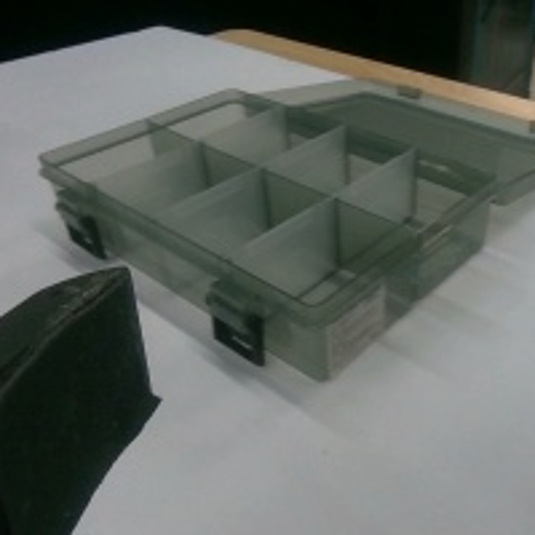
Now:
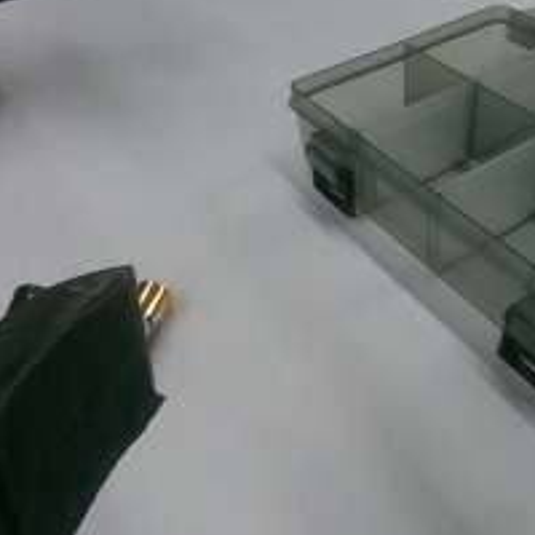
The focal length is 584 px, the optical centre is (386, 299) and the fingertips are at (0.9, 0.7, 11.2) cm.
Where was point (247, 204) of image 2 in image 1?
[9, 261]
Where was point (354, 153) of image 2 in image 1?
[93, 203]
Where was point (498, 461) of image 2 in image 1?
[212, 415]
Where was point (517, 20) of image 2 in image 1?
[249, 100]
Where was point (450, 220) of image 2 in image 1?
[165, 239]
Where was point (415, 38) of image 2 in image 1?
[159, 116]
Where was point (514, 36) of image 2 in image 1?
[250, 112]
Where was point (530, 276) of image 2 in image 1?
[218, 266]
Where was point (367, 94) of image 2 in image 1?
[117, 162]
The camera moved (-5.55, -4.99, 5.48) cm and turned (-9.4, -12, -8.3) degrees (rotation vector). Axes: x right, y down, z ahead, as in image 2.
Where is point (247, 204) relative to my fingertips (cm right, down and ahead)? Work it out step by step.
Match in image 1: (9, 261)
Lens distortion: small
Without the rotation = (9, 261) rotated by (9.4, 12, 8.3) degrees = (170, 130)
Parallax in x = 170 − 247 = -77 px
Pixels from centre = 170 − 386 = -216 px
Depth = (focal length × move right − pixels from centre × move ahead) / parallax = (584 × (-5.55) − (-216) × 5.48) / (-77) = (-3241.2 − (-1183.68)) / (-77) = -2057.52 / (-77) = 26.7 cm
Right of the camera = (x − centre x) × depth / focal length = (247 − 386) × 26.7 / 584 = -6.4 cm
Down from the camera = (y − centre y) × depth / focal length = (204 − 299) × 26.7 / 584 = -4.3 cm
Offset = (right, down, depth) − fingertips = (-6.4, -4.3, 26.7) − (0.9, 0.7, 11.2) = (-7.3, -5.0, 15.5) cm
Would the fingertips close on that exact spot? no
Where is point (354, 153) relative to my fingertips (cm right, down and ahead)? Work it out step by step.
Match in image 1: (93, 203)
Lens distortion: small
Without the rotation = (93, 203) rotated by (9.4, 12, 8.3) degrees = (246, 80)
Parallax in x = 246 − 354 = -108 px
Pixels from centre = 246 − 386 = -140 px
Depth = (focal length × move right − pixels from centre × move ahead) / parallax = (584 × (-5.55) − (-140) × 5.48) / (-108) = (-3241.2 − (-767.2)) / (-108) = -2474 / (-108) = 22.9 cm
Right of the camera = (x − centre x) × depth / focal length = (354 − 386) × 22.9 / 584 = -1.3 cm
Down from the camera = (y − centre y) × depth / focal length = (153 − 299) × 22.9 / 584 = -5.7 cm
Offset = (right, down, depth) − fingertips = (-1.3, -5.7, 22.9) − (0.9, 0.7, 11.2) = (-2.2, -6.4, 11.7) cm
Would the fingertips close on that exact spot? no
